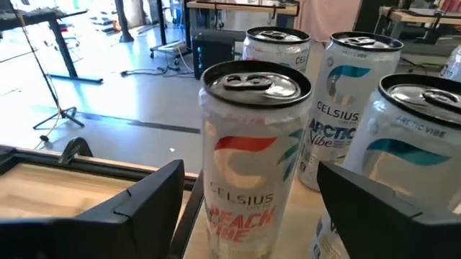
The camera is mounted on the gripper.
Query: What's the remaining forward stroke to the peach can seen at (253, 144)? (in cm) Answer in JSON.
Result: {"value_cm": 0.6}
